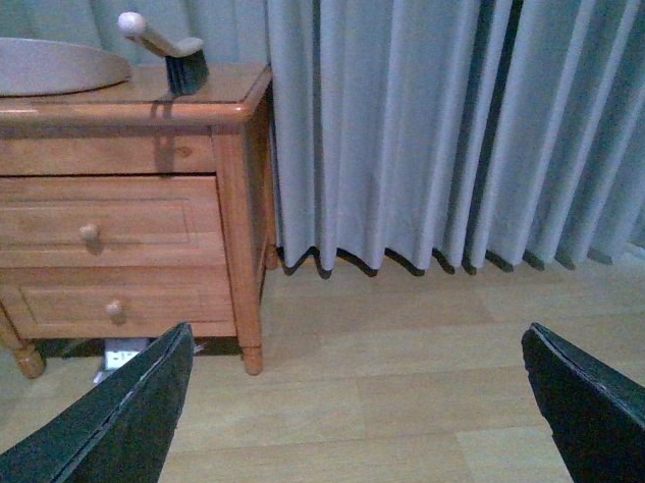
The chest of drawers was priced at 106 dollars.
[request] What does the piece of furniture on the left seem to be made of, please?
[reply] It seems to be made of wood.
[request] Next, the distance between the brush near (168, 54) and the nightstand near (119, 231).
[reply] roughly 26.2 cm
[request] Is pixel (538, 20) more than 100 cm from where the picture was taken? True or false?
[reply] False
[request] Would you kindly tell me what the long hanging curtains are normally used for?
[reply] They are normally used to cover a window and block light or give privacy.
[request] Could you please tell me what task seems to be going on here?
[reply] No clear task; the gripper looks empty
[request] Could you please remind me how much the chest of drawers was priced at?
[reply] 106 dollars
